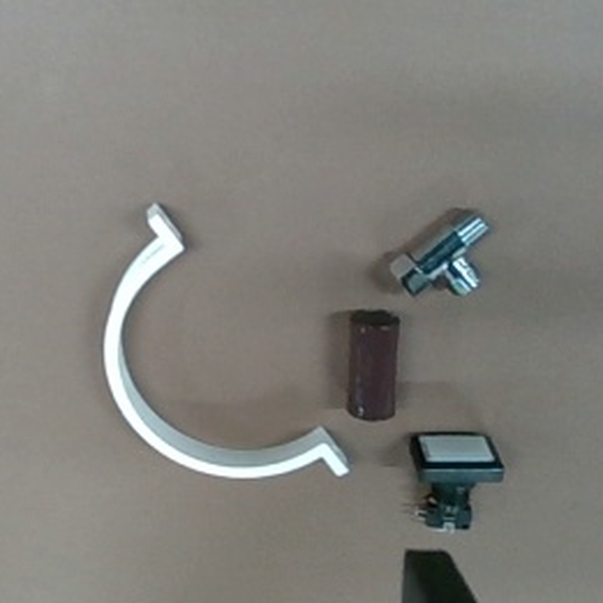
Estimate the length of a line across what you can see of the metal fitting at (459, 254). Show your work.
Real span ~ 5.7 cm
Edge pixels: (409, 292), (488, 233)
Span in the image = sqrt((488 - 409)**2 + (292 - 233)**2) = 99 px
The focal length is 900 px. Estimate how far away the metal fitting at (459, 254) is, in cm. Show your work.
Distance from the camera = focal length * real span / span in the image = 900 * 5.7 / 99 = 51.8 cm
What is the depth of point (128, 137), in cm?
51.4
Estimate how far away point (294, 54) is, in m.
0.500
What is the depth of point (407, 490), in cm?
57.4
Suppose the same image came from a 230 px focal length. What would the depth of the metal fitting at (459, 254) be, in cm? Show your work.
Distance from the camera = focal length * real span / span in the image = 230 * 5.7 / 99 = 13.2 cm
